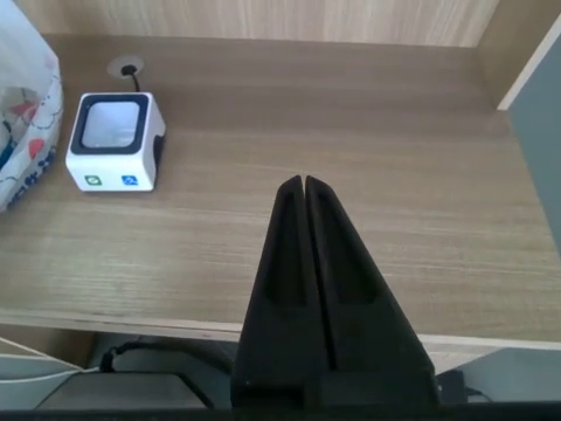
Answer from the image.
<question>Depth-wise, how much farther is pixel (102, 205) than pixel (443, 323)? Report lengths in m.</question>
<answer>0.065</answer>
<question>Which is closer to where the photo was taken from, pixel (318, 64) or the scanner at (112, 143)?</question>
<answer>scanner at (112, 143)</answer>
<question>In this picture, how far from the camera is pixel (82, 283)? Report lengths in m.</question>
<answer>0.381</answer>
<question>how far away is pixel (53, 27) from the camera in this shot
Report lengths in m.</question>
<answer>0.602</answer>
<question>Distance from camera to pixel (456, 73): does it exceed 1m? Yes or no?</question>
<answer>no</answer>
